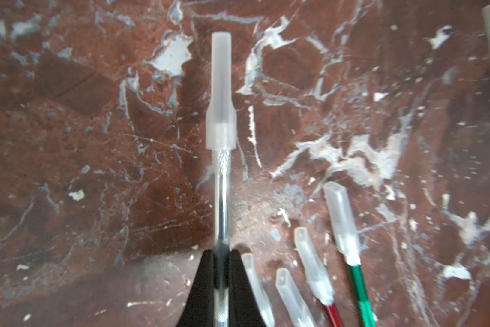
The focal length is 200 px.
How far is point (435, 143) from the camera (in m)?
0.131
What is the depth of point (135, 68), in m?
0.094
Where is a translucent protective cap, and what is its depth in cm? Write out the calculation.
Location: (315, 270)
Edge pixels: (298, 227), (328, 305)
Span in pixels = sqrt((328 - 298)**2 + (305 - 227)**2) = 84 px
Actual span ~ 4.8 cm
Distance from the camera = focal length * actual span / span in pixels = 200 * 4.8 / 84 = 11.4 cm
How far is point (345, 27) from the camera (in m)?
0.110
